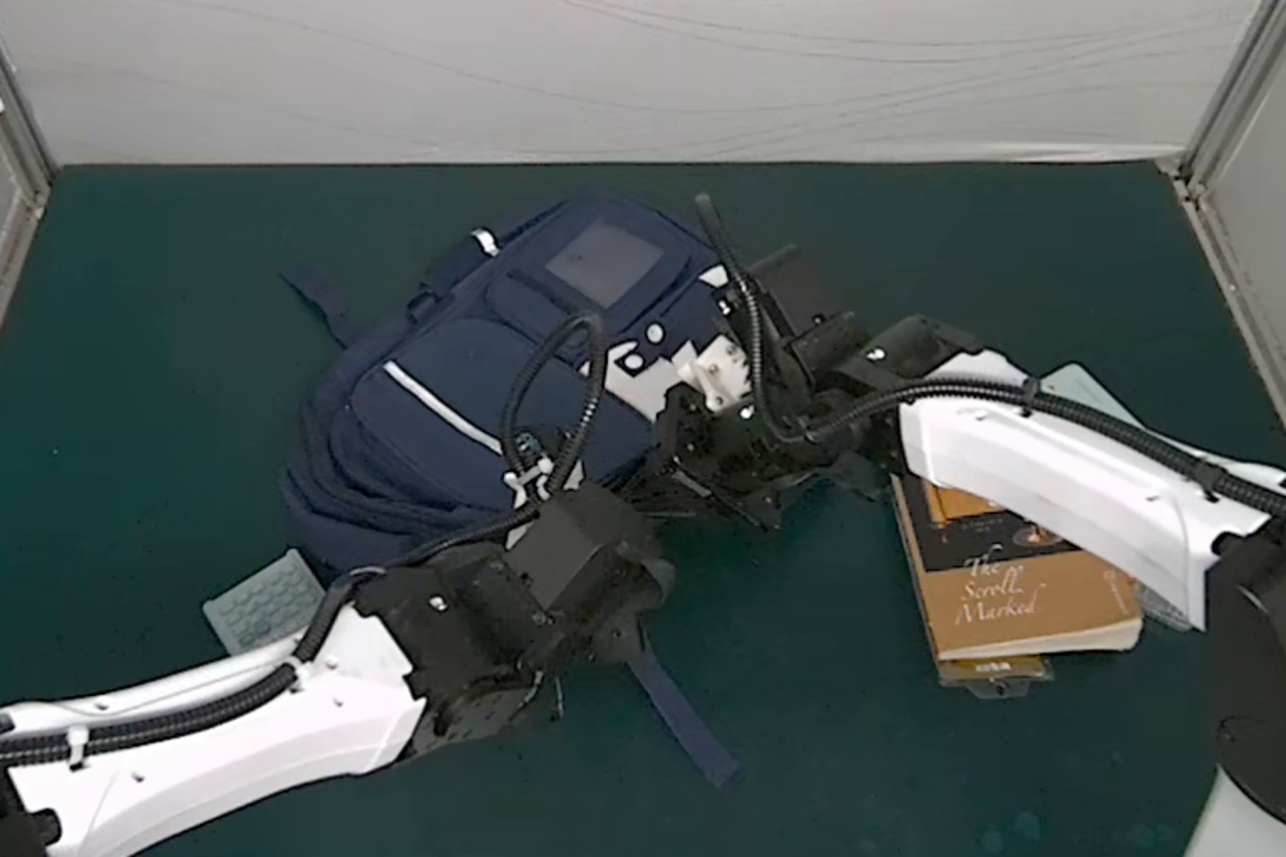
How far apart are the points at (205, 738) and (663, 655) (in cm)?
48.3
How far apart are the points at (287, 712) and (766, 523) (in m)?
0.379
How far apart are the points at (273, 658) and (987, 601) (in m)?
0.584
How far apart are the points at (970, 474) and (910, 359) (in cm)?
7.6
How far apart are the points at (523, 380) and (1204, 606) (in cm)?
37.2
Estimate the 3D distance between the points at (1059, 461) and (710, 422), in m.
0.272
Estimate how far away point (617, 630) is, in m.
0.746
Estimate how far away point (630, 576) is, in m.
0.643
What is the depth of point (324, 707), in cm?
53.3
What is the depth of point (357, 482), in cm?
93.8
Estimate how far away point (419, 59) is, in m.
1.169
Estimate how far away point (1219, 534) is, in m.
0.501
